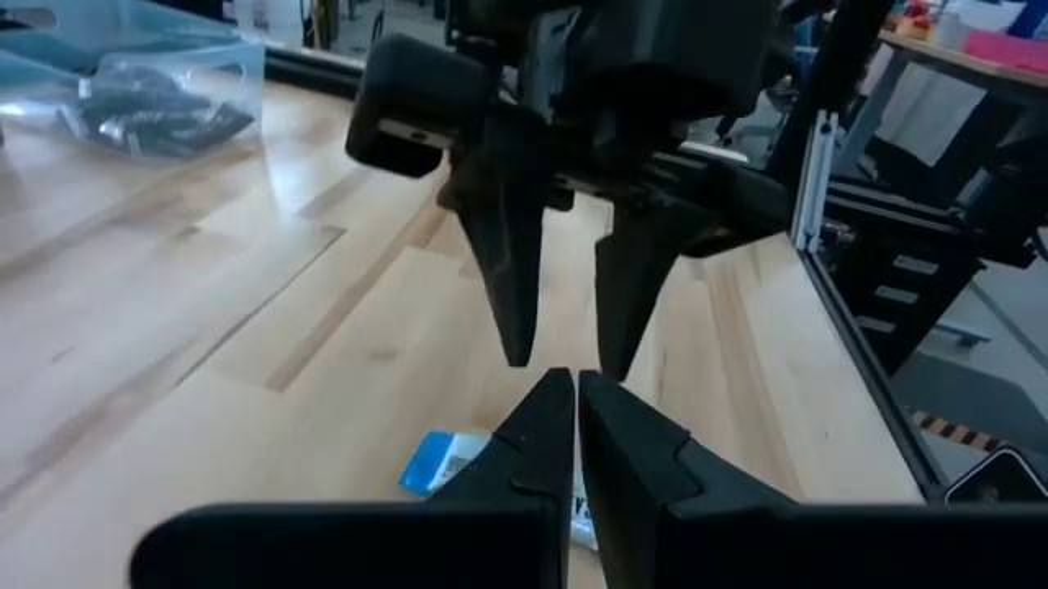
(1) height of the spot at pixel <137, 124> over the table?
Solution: About 0.024 m
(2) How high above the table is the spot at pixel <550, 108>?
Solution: About 0.141 m
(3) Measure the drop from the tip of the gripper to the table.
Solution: About 0.116 m
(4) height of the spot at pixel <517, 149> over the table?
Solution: About 0.131 m
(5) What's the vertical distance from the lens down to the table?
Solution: About 0.190 m
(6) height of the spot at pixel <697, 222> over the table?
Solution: About 0.111 m
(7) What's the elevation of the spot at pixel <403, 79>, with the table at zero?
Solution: About 0.148 m
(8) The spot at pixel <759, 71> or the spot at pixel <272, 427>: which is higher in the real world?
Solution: The spot at pixel <759, 71>
